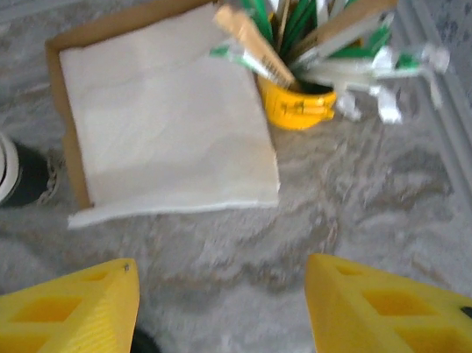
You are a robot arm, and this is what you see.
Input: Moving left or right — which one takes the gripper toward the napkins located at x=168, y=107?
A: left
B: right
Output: A: left
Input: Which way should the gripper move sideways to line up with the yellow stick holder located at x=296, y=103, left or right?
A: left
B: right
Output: B: right
